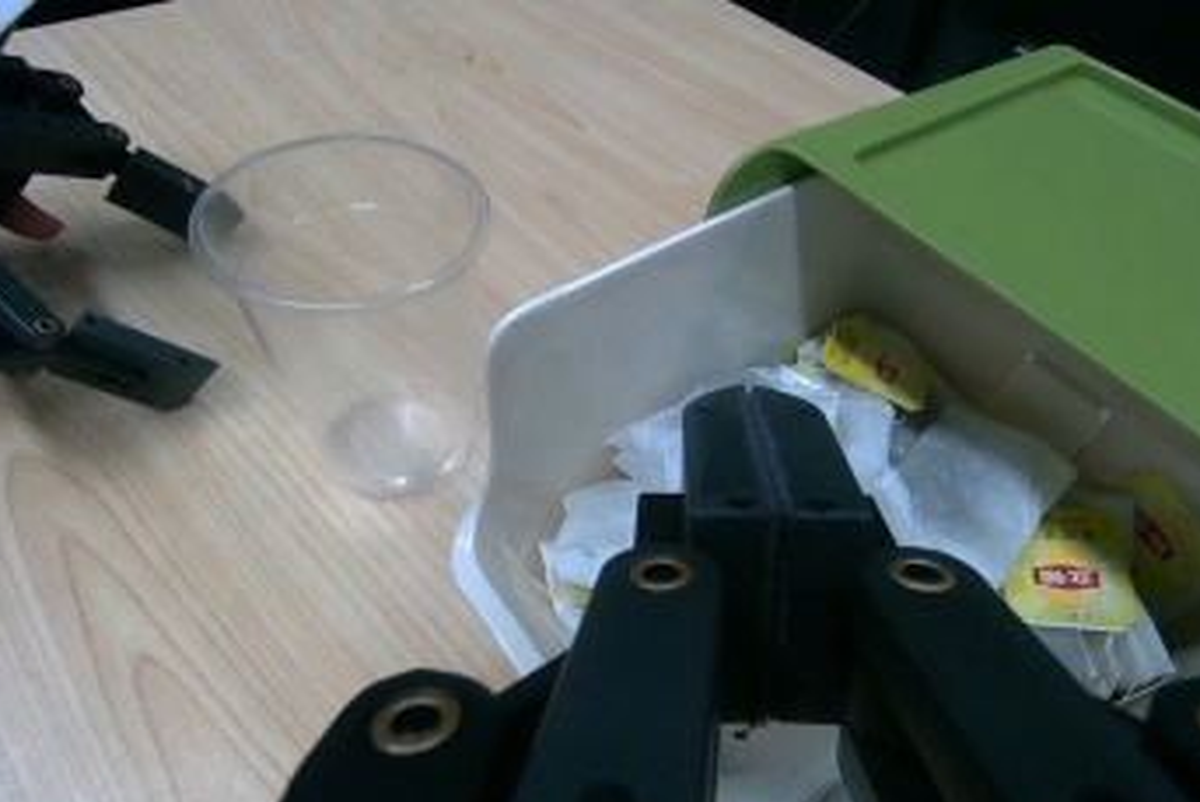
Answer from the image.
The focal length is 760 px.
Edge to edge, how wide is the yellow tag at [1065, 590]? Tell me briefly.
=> Approximately 2.5 centimeters.
